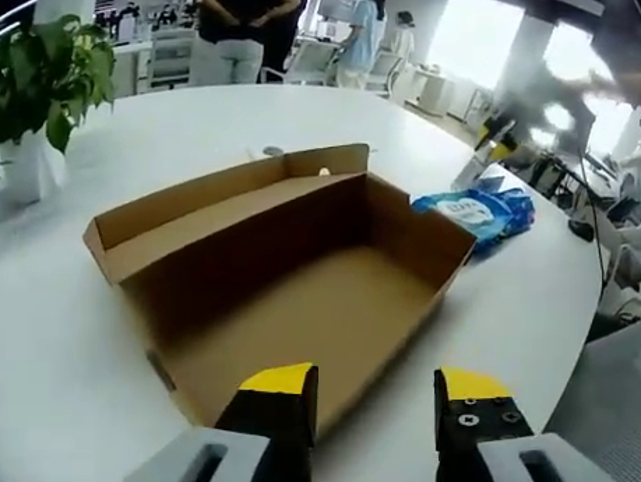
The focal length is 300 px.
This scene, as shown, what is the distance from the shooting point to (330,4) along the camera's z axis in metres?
2.621

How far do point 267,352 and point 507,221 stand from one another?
16.18 inches

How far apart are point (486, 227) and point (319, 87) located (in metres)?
0.917

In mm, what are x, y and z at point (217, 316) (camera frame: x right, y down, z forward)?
(-99, 70, 260)

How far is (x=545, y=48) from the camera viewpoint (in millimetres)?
2557

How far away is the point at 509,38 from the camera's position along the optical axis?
291.0 cm

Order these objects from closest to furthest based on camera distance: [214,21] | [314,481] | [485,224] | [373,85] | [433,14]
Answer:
[314,481]
[485,224]
[214,21]
[373,85]
[433,14]

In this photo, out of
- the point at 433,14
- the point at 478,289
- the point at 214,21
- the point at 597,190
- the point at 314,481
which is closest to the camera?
the point at 314,481

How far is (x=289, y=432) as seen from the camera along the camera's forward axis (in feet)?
0.217

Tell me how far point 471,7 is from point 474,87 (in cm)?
148.1

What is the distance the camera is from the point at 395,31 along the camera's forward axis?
2487 millimetres

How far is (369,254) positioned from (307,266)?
0.081m

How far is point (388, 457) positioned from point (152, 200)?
1.154 ft

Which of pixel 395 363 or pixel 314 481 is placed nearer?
pixel 314 481

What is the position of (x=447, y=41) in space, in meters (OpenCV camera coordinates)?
(1.892, -3.244, 3.607)

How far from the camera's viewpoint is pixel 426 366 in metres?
0.251

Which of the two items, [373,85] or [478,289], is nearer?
[478,289]

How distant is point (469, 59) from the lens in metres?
3.482

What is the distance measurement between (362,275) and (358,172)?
0.124 metres

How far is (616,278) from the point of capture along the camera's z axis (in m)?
0.977

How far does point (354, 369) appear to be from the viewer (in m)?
0.238

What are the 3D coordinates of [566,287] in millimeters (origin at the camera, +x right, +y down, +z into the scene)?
(412, 85, 368)

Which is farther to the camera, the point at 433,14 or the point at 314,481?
the point at 433,14
